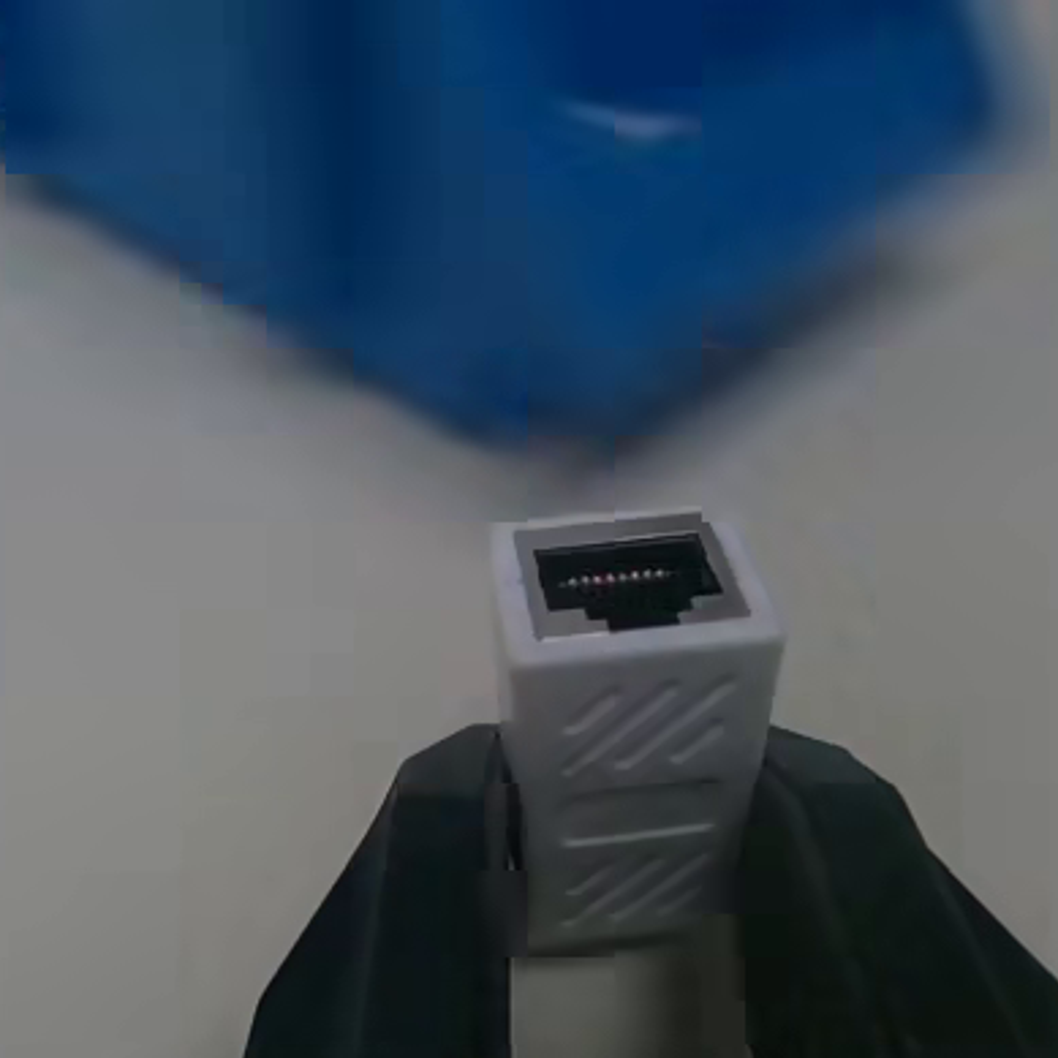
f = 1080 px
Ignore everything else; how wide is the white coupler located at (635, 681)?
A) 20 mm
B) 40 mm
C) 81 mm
A
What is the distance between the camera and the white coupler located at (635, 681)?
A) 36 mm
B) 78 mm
B
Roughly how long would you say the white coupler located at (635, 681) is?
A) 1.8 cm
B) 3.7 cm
B
